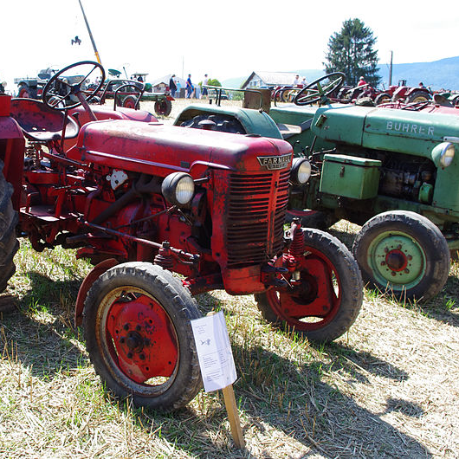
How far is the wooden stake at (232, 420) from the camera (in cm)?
251.0
